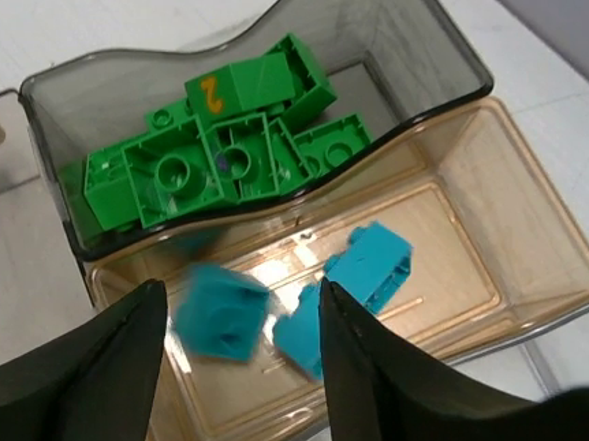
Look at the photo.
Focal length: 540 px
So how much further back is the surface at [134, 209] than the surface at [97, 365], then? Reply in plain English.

My estimate is 11.0 centimetres.

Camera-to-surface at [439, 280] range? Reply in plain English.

Looks like 24.6 centimetres.

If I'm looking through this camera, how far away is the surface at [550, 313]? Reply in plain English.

Somewhere near 17.9 centimetres.

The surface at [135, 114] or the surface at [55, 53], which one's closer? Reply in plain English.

The surface at [135, 114], by the look of it.

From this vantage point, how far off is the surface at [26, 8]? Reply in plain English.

Looks like 28.1 centimetres.

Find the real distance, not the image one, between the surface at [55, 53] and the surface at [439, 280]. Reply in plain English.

Around 22.4 centimetres, point to point.

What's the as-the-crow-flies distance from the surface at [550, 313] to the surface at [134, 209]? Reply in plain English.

I get 14.9 centimetres.

